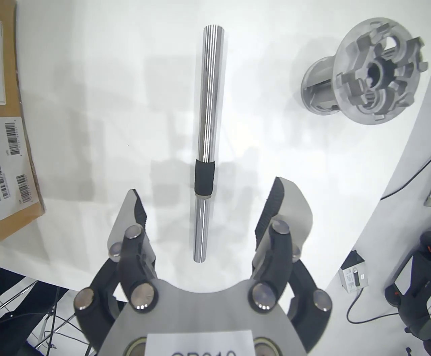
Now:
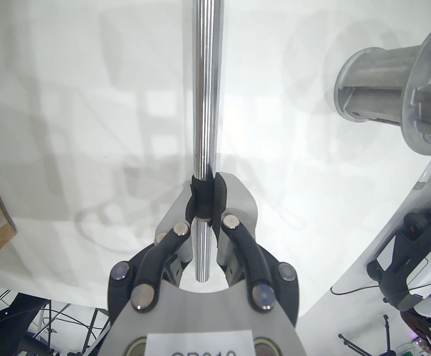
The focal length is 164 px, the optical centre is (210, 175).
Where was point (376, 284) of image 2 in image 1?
[396, 311]
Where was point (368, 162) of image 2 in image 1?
[341, 150]
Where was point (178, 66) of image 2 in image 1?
[184, 77]
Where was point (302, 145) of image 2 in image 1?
[281, 135]
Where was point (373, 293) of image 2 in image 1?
[394, 322]
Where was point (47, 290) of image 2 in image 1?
[60, 276]
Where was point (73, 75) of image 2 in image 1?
[111, 84]
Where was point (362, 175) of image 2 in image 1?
[338, 162]
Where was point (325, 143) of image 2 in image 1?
[299, 133]
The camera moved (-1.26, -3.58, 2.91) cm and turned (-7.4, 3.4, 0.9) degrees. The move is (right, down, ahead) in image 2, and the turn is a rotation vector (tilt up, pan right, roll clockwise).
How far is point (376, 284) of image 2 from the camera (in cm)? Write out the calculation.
Match in image 1: (396, 311)
Lens distortion: too large to triangulate
Depth by eye: about 122.8 cm
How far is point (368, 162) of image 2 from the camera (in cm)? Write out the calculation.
Match in image 1: (341, 150)
Lens distortion: too large to triangulate
Depth by eye: about 12.7 cm
